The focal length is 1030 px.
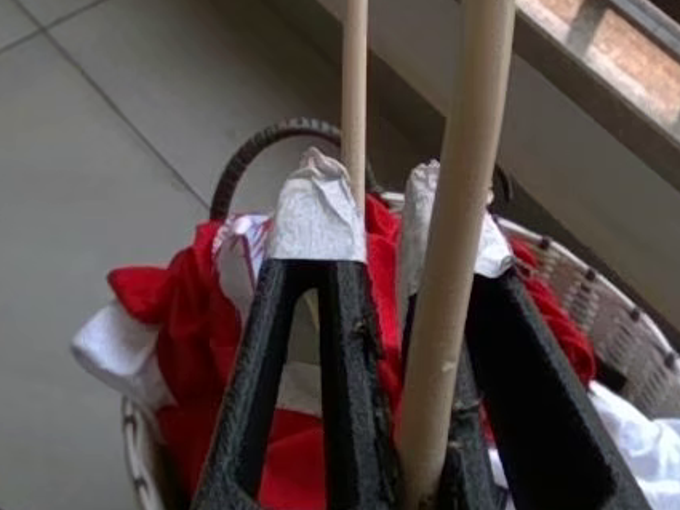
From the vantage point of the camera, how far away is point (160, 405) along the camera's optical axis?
63.8 cm

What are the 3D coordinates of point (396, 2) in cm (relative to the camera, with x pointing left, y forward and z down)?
(-5.5, 105.1, -25.5)

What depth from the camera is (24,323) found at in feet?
3.290

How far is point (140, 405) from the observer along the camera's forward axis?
0.641m

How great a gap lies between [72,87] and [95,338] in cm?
59.2

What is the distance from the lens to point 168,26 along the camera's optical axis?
1.225 m

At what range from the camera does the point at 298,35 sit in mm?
1236

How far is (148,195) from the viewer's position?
3.602 feet

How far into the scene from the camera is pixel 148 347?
63.6 centimetres

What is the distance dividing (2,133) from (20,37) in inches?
5.50

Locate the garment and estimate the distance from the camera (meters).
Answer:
(189, 330), 0.600 meters

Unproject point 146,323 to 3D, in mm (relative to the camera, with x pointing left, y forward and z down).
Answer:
(120, 642, 41)

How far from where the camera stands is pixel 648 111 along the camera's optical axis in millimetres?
875

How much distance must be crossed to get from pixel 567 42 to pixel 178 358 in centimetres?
48.2

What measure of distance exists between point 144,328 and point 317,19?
64.1cm
